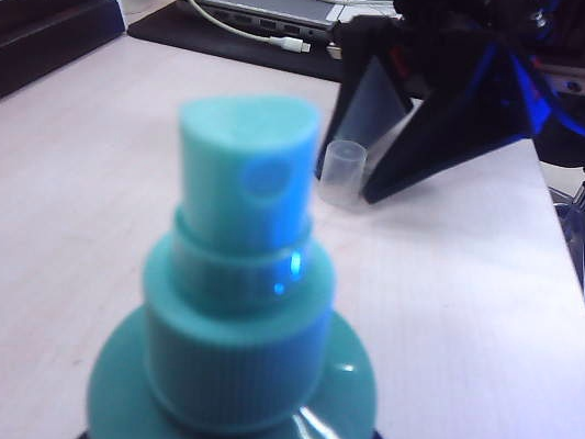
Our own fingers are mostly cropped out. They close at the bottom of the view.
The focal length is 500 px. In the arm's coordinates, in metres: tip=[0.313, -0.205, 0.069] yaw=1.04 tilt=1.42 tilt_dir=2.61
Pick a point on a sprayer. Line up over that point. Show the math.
Sprayer: pixel (233, 406)
Going straight down, the gripper lands at: (232, 431)
Offset right in the image ≈ 0.002 m
Offset up in the image ≈ -0.013 m (measured in the arm's xy plane; from this camera angle, the point appears above the landing spot)
Image right, in the arm's axes = (cos(yaw), sin(yaw)) = (cos(1.04), sin(1.04)) = (0.506, 0.862)
Image up, in the arm's axes = (-sin(yaw), cos(yaw)) = (-0.862, 0.506)
Move = offset right × image right + offset up × image up = 0.002 × (0.506, 0.862) + (-0.013) × (-0.862, 0.506) = (0.012, -0.005) m
Target = tip + move = (0.313, -0.205) + (0.012, -0.005) = (0.325, -0.210) m
Distance to move = √(0.012² + (-0.005)²) = 0.013 m
Lined up to begin with (within 0.02 m)? 0.013 < 0.02, so yes
